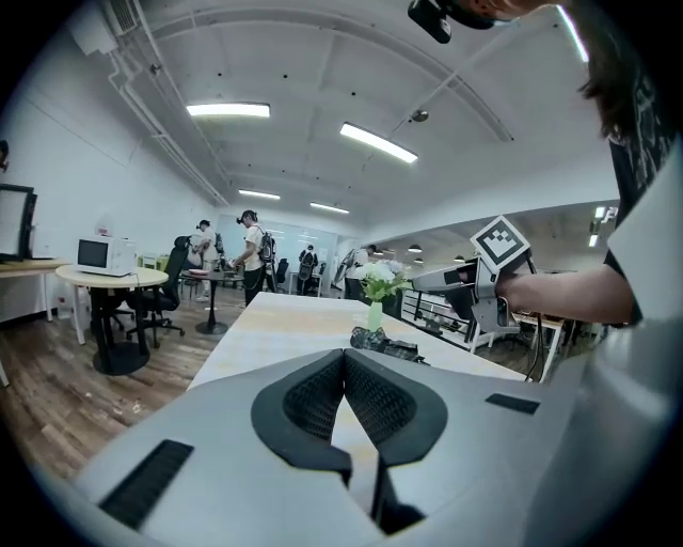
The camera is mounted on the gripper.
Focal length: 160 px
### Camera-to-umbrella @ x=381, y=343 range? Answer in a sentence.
That's 43 cm.

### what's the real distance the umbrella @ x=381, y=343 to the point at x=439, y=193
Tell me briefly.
Estimated: 442 cm.

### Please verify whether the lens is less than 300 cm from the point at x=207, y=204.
No

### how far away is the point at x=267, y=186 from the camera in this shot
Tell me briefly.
563 cm.

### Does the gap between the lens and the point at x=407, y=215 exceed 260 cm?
Yes

